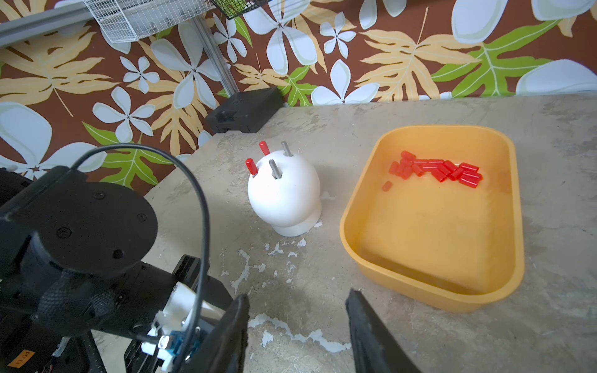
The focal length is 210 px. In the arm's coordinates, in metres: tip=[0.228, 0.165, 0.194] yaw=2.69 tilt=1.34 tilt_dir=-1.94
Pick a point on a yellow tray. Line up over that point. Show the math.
Yellow tray: pixel (432, 238)
Spot straight below the gripper: below the image
Gap right in the image: about 0.125 m
Gap up in the image: about 0.130 m
Image right, in the arm's axes = (cos(yaw), sin(yaw)) = (cos(2.69), sin(2.69)) = (-0.900, 0.436)
Image up, in the arm's axes = (-sin(yaw), cos(yaw)) = (-0.436, -0.900)
Move = gap right * image right + gap up * image up = 0.125 * (-0.900, 0.436) + 0.130 * (-0.436, -0.900) = (-0.169, -0.062) m
New position = tip + move = (0.228, 0.165) + (-0.169, -0.062) = (0.059, 0.103) m
Length of the move = sqrt((-0.169)^2 + (-0.062)^2) = 0.180 m
Lined up before the move (within 0.02 m)? 0.180 >= 0.02, so no
